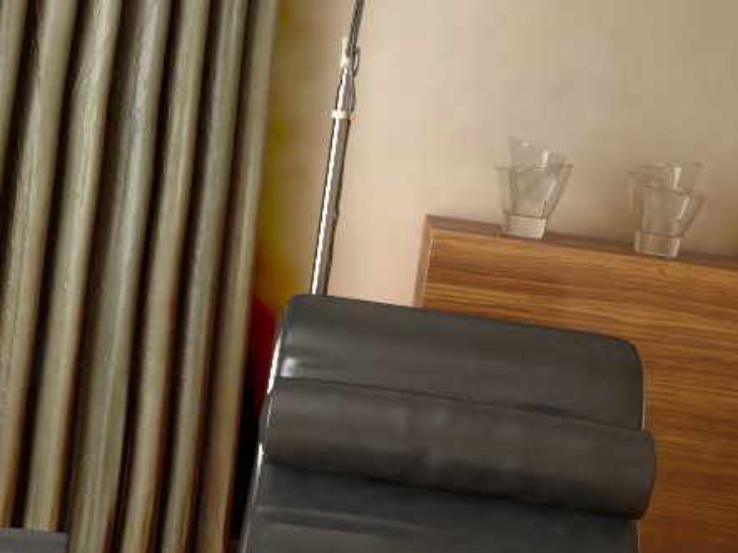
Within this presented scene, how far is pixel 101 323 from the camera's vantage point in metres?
2.88

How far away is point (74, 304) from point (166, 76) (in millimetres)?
486

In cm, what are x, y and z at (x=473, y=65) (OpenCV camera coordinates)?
(23, -46, 324)

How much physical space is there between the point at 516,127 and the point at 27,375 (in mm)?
1196

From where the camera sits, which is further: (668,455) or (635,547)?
(668,455)

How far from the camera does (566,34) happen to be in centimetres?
323

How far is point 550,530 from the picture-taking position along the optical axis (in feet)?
7.09

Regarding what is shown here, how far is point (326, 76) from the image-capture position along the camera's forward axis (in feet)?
10.6

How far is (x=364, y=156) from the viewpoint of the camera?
326 cm

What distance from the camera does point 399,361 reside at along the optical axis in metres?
2.27

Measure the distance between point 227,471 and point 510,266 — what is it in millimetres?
748

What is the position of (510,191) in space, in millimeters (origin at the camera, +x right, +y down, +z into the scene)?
(278, -169, 2943)

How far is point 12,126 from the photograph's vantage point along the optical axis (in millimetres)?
2743

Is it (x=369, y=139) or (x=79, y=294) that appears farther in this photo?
(x=369, y=139)

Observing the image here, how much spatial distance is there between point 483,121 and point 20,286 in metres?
1.09

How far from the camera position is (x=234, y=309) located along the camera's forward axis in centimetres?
305

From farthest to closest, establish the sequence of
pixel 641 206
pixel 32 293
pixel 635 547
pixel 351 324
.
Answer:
pixel 641 206 > pixel 32 293 > pixel 351 324 > pixel 635 547

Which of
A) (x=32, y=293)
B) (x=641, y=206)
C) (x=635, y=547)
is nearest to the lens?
(x=635, y=547)

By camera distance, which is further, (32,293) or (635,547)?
(32,293)

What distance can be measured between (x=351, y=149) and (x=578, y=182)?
0.50m

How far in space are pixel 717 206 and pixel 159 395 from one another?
1288 mm

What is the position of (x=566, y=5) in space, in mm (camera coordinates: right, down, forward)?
(427, -586, 3224)

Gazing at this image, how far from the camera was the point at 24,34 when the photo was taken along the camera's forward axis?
2725 mm
